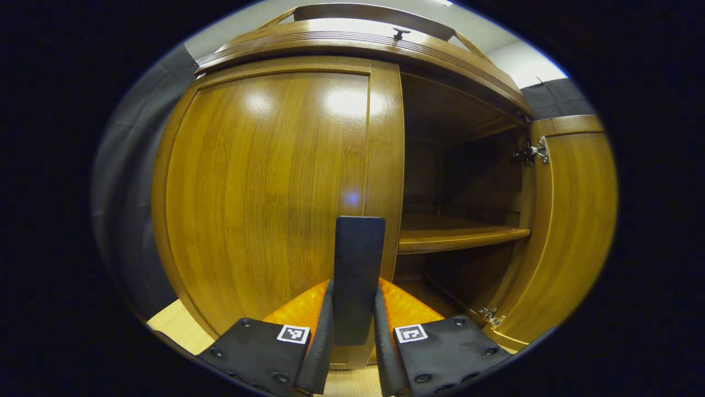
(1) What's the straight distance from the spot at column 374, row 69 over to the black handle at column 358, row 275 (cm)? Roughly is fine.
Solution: 22cm
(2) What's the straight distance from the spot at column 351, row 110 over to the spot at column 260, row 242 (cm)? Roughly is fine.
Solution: 16cm
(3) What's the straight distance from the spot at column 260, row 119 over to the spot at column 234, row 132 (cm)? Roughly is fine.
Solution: 3cm
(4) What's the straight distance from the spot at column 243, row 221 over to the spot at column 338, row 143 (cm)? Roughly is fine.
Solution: 12cm
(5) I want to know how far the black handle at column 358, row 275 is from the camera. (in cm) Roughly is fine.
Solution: 11cm
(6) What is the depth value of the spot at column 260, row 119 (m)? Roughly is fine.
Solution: 0.13m
